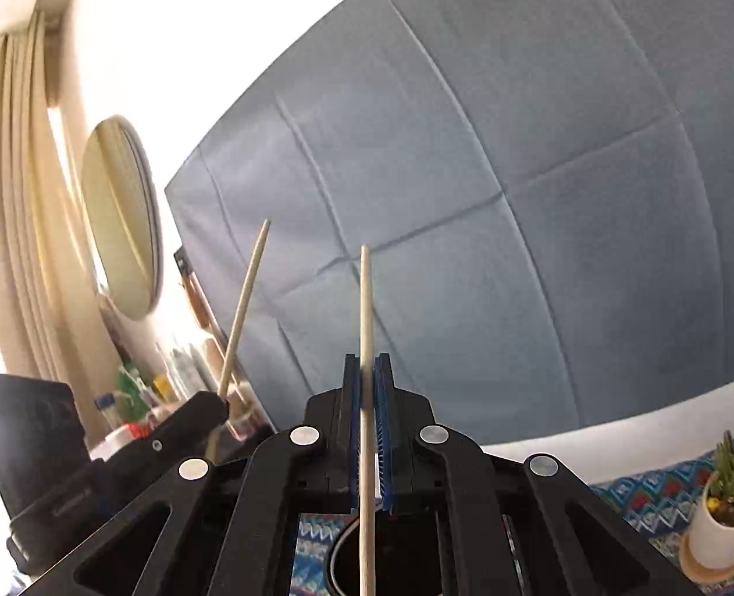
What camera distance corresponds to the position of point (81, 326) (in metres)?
0.903

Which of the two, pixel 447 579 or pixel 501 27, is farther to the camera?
pixel 501 27

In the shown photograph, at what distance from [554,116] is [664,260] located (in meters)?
0.178

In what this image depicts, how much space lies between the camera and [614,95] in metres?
0.235

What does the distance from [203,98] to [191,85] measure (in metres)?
0.054

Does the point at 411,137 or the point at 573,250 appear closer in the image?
the point at 573,250

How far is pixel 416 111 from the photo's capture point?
1.129ft

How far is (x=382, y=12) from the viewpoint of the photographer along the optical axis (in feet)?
1.022

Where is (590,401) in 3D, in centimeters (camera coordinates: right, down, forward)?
(26.2, 12.5, 34.9)

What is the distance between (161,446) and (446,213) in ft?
1.096

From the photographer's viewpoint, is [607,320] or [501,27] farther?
[607,320]

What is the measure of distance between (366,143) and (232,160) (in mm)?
245

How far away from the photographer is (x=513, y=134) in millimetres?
303

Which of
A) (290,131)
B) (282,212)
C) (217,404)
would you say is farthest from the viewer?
(282,212)

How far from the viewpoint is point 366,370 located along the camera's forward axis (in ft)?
0.393

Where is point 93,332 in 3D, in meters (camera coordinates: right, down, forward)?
(-0.919, 0.131, 0.947)

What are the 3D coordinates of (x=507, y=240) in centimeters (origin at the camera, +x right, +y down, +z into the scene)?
(14.4, -5.7, 34.3)

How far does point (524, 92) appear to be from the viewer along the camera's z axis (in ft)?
0.920

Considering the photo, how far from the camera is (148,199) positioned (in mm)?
668

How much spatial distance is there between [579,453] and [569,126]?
14.37 inches

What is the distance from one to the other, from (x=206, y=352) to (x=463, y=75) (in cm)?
68.2

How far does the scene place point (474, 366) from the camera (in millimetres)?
414

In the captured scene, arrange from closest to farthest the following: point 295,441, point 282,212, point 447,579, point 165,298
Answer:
point 447,579
point 295,441
point 282,212
point 165,298
